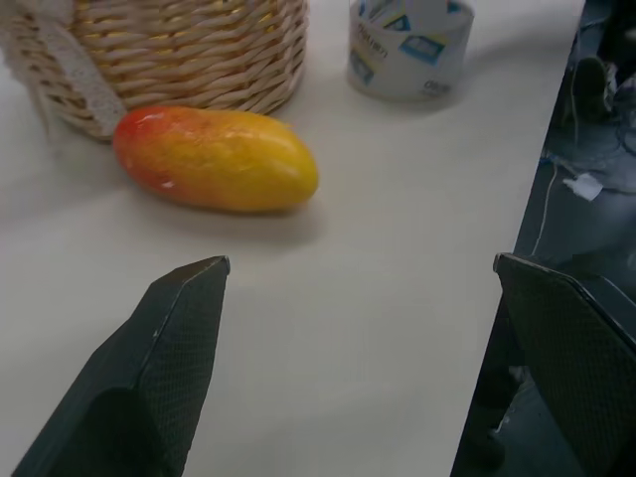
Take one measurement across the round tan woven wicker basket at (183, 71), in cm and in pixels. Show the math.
Physical size ≈ 17.7 cm
Edges: (11, 71), (301, 71)
Apparent size = 301 - 11 = 290 px
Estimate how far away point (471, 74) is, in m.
0.321
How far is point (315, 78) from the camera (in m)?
0.319
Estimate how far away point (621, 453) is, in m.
0.064
